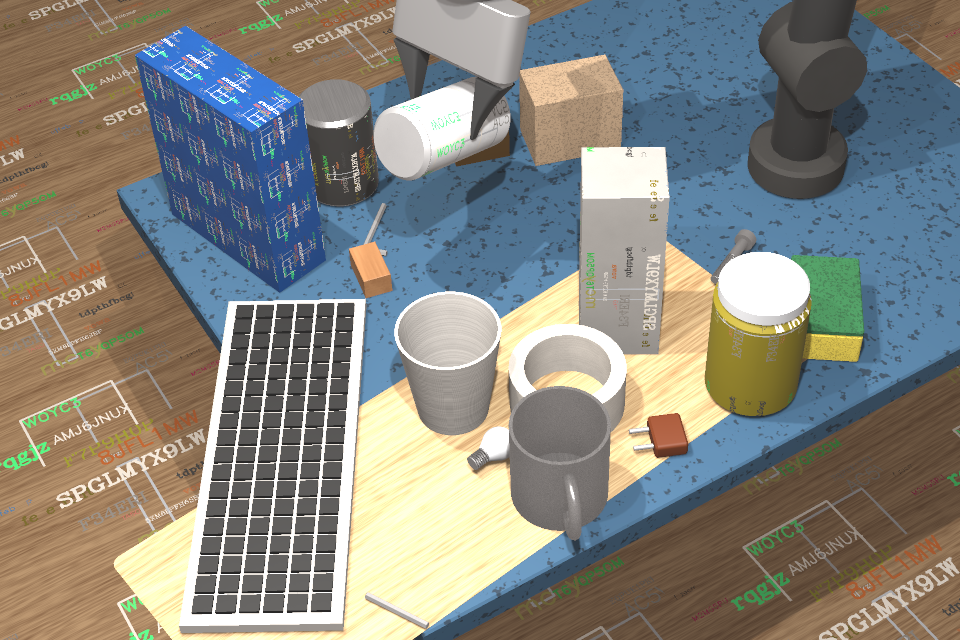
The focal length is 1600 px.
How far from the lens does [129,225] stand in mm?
2541

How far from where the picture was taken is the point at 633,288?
4.594 ft

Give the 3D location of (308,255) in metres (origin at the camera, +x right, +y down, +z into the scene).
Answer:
(-0.165, -0.062, 1.537)

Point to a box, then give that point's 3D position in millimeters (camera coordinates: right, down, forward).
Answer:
(233, 156), at (-222, -148, 1439)

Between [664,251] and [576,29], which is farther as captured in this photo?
[576,29]

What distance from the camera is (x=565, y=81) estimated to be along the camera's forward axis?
5.296ft

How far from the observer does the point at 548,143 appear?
5.346 feet

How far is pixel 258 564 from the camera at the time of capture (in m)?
1.297

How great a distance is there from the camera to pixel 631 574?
2.054 metres

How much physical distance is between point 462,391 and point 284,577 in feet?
0.705

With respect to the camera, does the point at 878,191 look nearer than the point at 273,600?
No

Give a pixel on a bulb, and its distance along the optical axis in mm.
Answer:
[491,448], 1364 mm

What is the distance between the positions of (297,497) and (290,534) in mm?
38

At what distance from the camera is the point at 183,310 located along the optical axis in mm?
2407

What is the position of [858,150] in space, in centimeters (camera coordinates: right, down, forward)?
(39.1, -17.5, 164.8)

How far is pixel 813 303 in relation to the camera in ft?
4.740

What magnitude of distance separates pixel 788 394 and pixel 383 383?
36.2cm

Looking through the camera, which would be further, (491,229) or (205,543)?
(491,229)

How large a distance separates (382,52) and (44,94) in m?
0.594
